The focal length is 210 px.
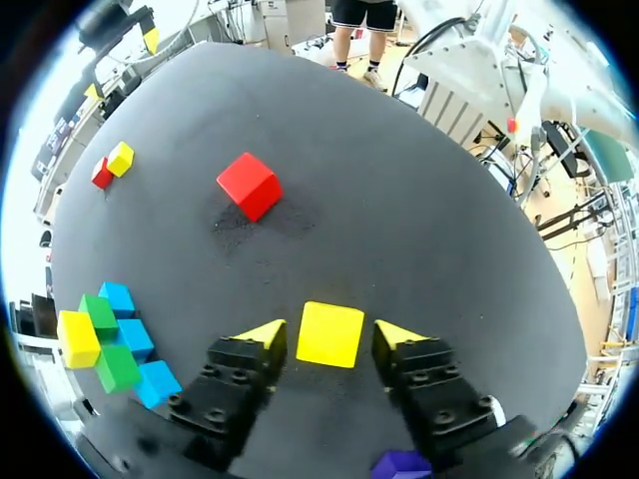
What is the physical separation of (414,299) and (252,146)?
18.1cm

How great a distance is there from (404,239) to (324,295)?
67 millimetres

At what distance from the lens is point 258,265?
0.137 meters

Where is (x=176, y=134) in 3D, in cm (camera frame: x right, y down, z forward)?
(-18.5, -13.3, 17.7)

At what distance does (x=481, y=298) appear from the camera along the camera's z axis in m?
0.128

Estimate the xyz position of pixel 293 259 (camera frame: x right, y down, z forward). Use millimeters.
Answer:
(-24, 11, 138)

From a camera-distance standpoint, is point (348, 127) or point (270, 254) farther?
point (348, 127)

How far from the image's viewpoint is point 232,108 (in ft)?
0.598

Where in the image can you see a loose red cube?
(248, 184)

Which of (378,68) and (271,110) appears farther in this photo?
(378,68)

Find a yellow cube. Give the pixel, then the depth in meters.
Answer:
(329, 334), 0.097 meters

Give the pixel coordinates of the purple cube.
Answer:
(399,464)

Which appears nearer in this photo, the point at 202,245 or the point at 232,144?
the point at 202,245

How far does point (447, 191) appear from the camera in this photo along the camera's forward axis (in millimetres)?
151

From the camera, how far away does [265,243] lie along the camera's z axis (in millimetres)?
141

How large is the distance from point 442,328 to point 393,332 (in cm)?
5.8

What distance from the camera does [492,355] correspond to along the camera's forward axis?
114 mm

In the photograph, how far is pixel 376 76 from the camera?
1282 millimetres

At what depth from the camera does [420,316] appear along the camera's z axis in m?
0.126

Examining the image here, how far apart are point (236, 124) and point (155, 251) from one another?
5.77 inches
